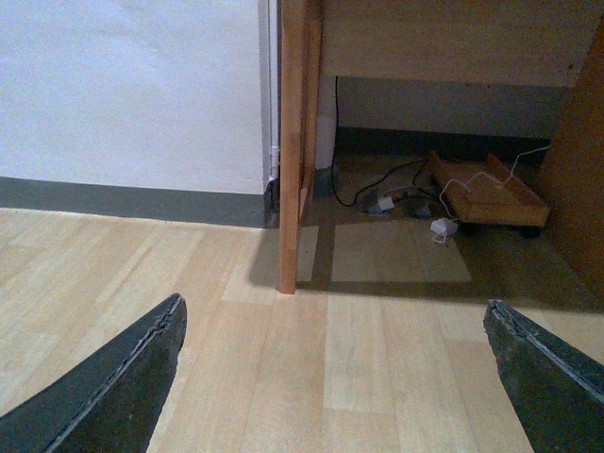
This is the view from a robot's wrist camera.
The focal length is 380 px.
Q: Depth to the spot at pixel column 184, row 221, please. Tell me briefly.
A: Roughly 116.3 centimetres from the viewpoint.
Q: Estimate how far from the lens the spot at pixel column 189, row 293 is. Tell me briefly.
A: Maybe 86.9 centimetres.
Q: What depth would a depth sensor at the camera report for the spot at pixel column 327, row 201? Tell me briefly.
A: 126.5 centimetres.
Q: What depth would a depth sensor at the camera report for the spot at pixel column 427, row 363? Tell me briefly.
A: It's roughly 71.5 centimetres from the lens.
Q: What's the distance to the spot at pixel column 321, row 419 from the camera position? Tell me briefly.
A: Its depth is about 61.2 centimetres.
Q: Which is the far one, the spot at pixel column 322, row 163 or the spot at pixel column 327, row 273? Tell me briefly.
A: Looks like the spot at pixel column 322, row 163.
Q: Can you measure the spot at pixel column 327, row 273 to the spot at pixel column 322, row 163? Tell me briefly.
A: Around 45.1 centimetres.
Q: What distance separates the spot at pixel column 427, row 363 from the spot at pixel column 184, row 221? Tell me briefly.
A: It's about 80.3 centimetres.
